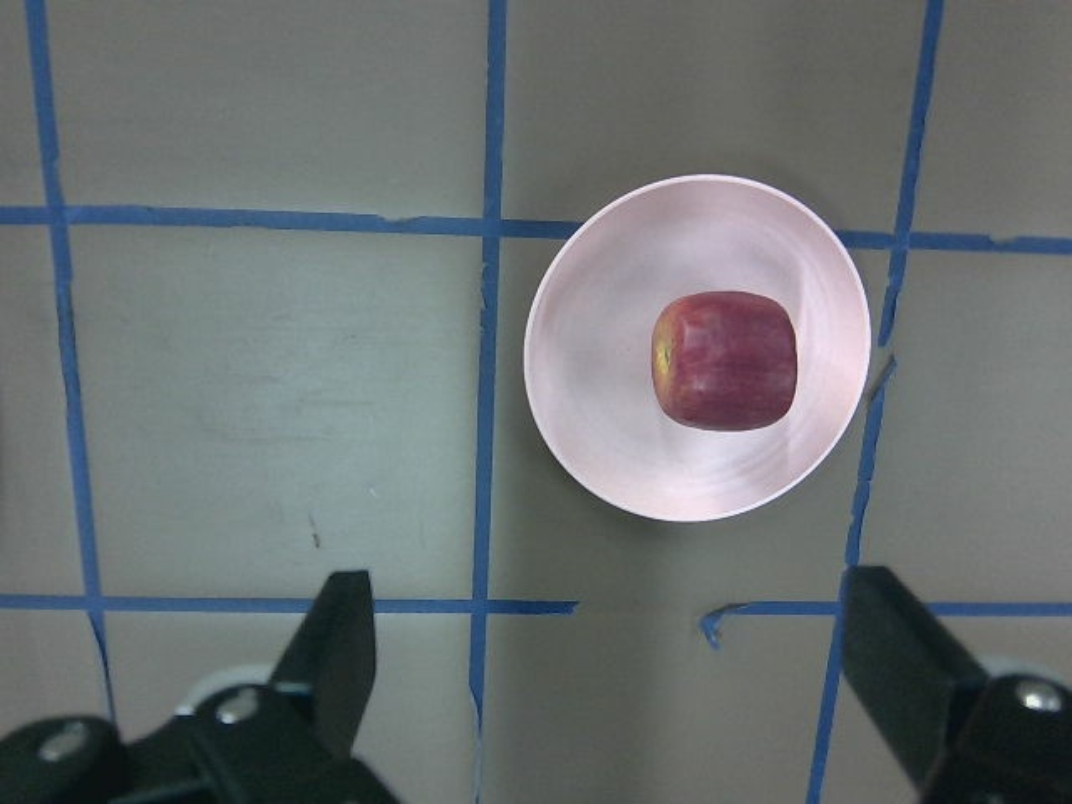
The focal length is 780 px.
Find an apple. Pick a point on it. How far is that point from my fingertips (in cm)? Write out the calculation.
Where the fingertips would meet: at (606, 589), depth: about 15.9 cm
Apple: at (724, 344), depth: about 38.7 cm
Forward = object depth - fingertip depth = 38.7 - 15.9 = 22.8 cm
Right of the fingertips: about 7.5 cm
Down from the fingertips: about -6.6 cm
Distance = sqrt(forward^2 + right^2 + down^2) = sqrt(22.8^2 + 7.5^2 + (-6.6)^2) = 24.9 cm
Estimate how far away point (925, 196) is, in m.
0.450
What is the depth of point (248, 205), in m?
0.430
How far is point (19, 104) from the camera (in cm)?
41.1
